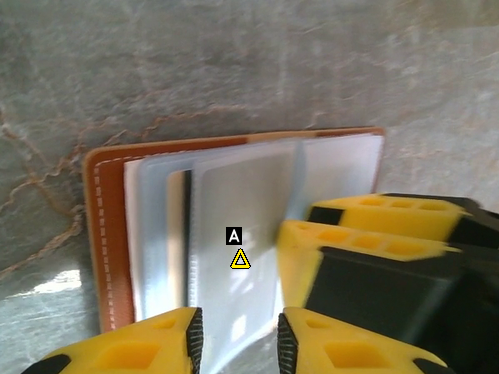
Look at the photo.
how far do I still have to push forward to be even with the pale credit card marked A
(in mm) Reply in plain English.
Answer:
Projected onto the approach axis, the distance from the fingertips to the pale credit card marked A comes to 38 millimeters.
